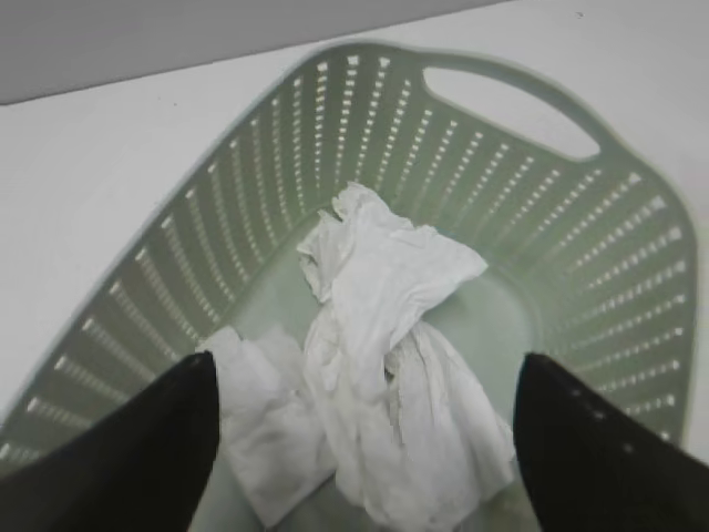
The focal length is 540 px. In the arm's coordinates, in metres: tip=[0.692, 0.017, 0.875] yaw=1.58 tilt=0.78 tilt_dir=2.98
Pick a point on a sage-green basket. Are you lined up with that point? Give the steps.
Sage-green basket: at (249, 205)
Spot straight below the gripper: (326, 430)
Error right in the picture ≈ -0.035 m
Error up in the picture ≈ 0.084 m
Picture right, in the arm's axes = (cos(yaw), sin(yaw)) = (cos(1.58), sin(1.58)) = (-0.009, 1.000)
Picture up, in the arm's axes = (-sin(yaw), cos(yaw)) = (-1.000, -0.009)
Move = error right × picture right + error up × picture up = -0.035 × (-0.009, 1.000) + 0.084 × (-1.000, -0.009) = (-0.084, -0.036) m
Goal = tip + move = (0.692, 0.017) + (-0.084, -0.036) = (0.608, -0.019) m
Length of the move = √((-0.084)² + (-0.036)²) = 0.091 m
Lined up (within 0.02 m)? 0.091 ≥ 0.02, so no
